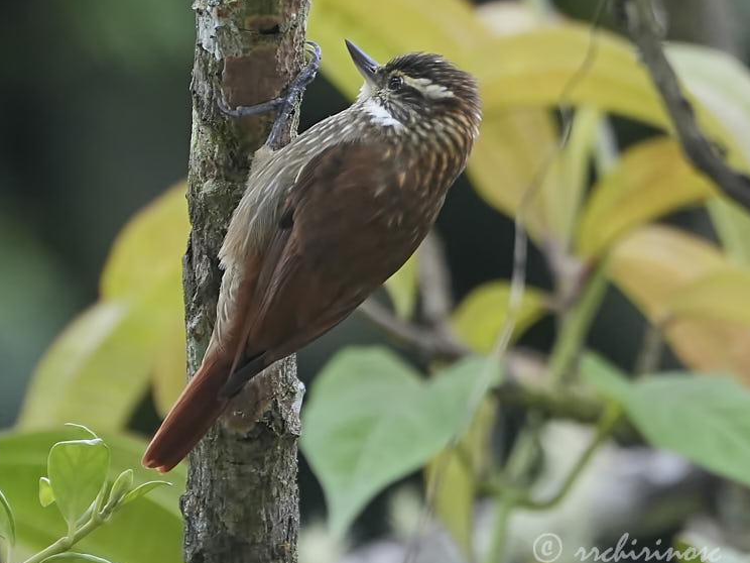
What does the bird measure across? 0.038 meters
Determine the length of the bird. It's 0.110 meters long.
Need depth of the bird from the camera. About 0.400 meters from the camera.
